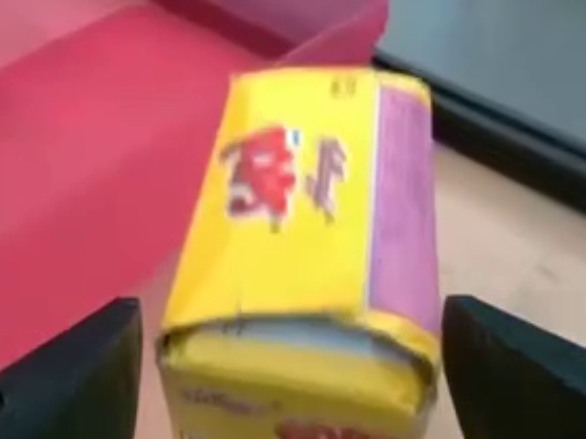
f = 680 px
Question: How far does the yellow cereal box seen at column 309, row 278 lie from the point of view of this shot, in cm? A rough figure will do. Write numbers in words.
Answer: ten centimetres

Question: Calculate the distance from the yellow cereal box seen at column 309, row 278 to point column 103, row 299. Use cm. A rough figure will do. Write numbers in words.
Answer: sixteen centimetres

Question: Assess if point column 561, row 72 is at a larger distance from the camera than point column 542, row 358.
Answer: yes

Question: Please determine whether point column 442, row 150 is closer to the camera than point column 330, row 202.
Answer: no

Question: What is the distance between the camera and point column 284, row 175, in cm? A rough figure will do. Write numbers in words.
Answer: eleven centimetres

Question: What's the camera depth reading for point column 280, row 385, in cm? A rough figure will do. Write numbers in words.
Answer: nine centimetres

